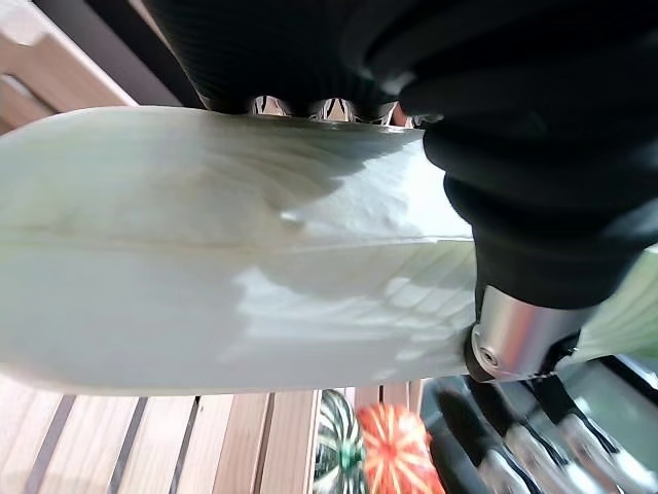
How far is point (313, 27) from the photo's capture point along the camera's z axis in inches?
2.35

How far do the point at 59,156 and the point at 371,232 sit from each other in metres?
0.08

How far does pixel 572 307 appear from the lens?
2.95 inches

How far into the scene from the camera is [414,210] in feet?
0.29

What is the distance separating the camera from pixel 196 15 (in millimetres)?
66

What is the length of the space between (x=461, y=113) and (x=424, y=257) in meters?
0.04

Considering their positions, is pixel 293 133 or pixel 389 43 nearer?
pixel 389 43

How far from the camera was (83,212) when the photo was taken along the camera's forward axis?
7.7cm

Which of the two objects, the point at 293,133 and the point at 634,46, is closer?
the point at 634,46

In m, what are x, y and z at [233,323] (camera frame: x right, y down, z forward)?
(-0.029, 0.016, 0.092)

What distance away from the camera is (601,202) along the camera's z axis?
5.1 cm

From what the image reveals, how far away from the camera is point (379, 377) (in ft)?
0.38

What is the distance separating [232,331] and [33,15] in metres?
0.28

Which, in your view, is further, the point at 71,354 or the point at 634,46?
the point at 71,354

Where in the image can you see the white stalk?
(227,248)

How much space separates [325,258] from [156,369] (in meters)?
0.06

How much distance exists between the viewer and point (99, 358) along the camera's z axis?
0.09 metres

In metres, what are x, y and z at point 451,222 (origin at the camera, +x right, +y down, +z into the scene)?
(0.032, -0.012, 0.089)
